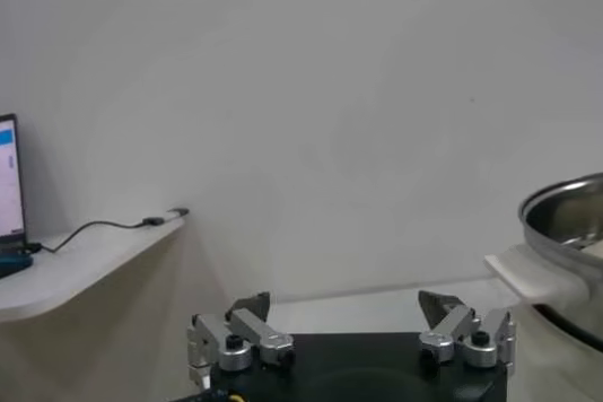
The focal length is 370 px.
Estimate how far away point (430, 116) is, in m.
0.63
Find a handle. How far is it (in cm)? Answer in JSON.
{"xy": [542, 283], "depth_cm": 28.1}
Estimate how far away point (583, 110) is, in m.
0.60
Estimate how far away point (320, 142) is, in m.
0.66
